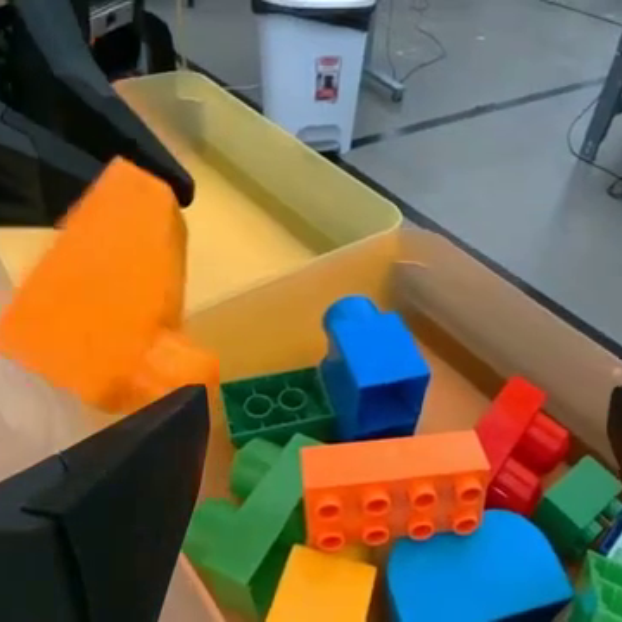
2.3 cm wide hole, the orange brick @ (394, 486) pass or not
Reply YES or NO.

NO

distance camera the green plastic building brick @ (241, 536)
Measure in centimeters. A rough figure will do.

about 20 cm

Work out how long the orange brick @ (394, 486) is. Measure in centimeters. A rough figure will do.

about 6 cm

